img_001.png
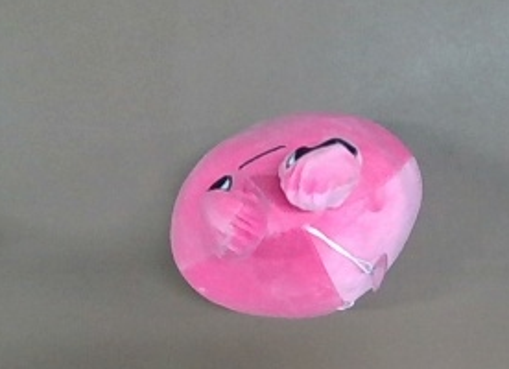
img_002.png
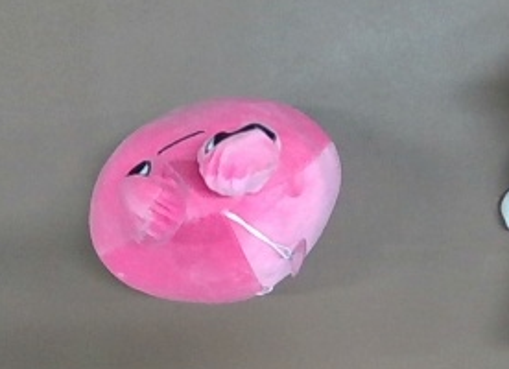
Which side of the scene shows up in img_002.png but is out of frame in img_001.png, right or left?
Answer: right
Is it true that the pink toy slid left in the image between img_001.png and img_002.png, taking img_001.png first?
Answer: yes
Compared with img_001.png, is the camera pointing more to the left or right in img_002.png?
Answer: right
